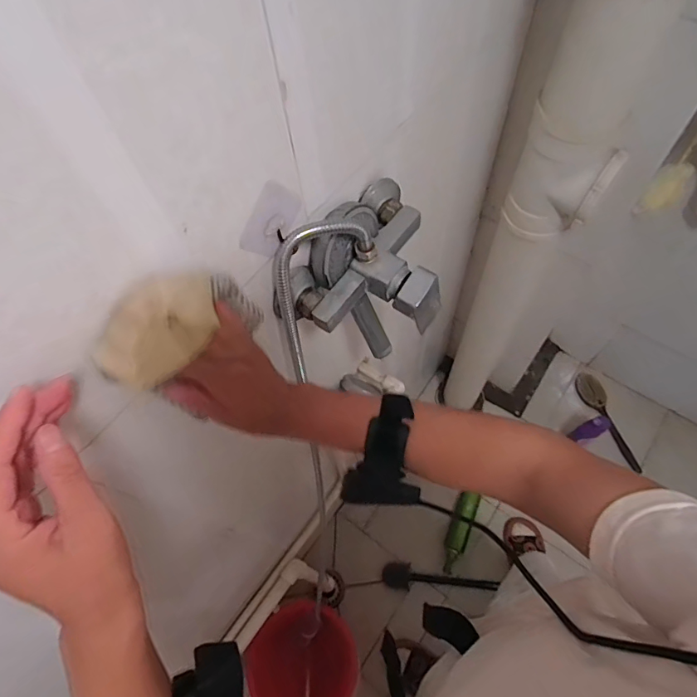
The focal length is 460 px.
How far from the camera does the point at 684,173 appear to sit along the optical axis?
89.9 centimetres

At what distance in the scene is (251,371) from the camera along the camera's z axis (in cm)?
40.3

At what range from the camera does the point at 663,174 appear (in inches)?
34.70

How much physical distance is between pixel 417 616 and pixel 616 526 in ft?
4.05

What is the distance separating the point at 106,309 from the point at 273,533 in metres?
1.00

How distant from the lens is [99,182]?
10.21 inches

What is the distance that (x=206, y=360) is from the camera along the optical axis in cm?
37.2

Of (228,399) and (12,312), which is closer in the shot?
(12,312)

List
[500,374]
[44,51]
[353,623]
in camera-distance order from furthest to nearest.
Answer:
[500,374] > [353,623] > [44,51]

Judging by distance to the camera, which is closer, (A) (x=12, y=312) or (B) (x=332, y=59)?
(A) (x=12, y=312)

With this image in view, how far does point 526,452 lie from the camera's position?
0.38 m

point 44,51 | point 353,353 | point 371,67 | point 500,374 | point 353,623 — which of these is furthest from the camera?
point 500,374

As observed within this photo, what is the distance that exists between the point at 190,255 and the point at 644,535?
35.1 cm

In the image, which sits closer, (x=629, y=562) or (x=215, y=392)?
(x=629, y=562)

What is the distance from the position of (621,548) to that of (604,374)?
62.61 inches

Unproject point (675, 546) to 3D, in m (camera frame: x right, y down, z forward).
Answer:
(0.183, 0.111, 0.260)

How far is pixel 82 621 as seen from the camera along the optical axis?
259mm

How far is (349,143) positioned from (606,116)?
0.39 m

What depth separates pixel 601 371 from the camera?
5.534 ft

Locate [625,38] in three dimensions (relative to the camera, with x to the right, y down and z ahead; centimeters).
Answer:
(30.5, -34.2, 51.2)

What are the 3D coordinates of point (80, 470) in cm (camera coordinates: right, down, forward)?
(-14.9, 6.8, 25.7)

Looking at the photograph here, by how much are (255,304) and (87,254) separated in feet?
0.57

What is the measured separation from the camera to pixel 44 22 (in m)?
0.20
